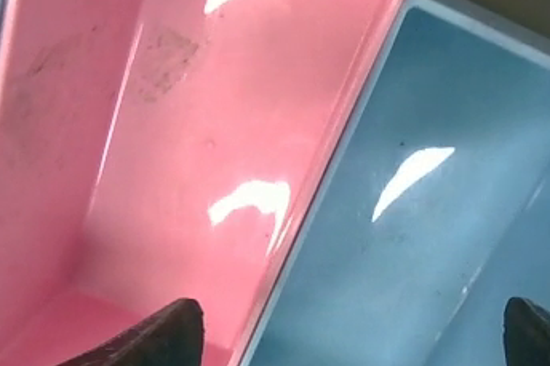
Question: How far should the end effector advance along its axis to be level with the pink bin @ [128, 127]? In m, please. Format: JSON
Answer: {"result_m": 0.086}

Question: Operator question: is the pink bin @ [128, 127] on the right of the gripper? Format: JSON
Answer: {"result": false}

